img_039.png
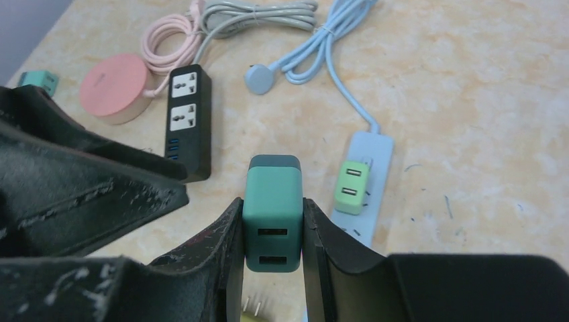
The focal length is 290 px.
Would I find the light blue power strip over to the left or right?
Right.

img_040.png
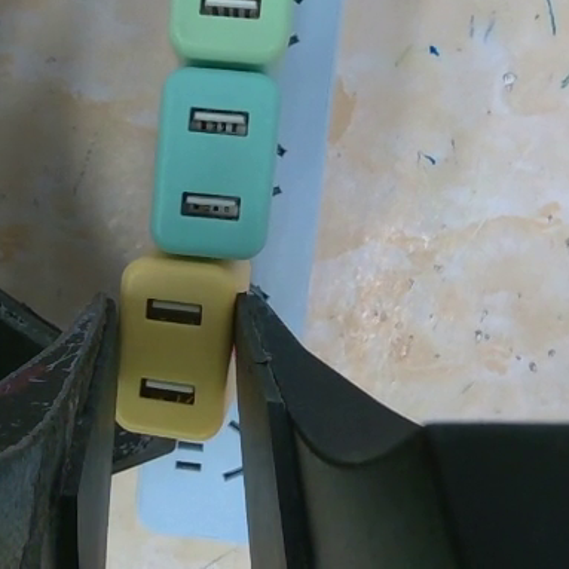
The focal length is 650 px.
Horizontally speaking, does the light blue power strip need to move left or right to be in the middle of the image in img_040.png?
Right.

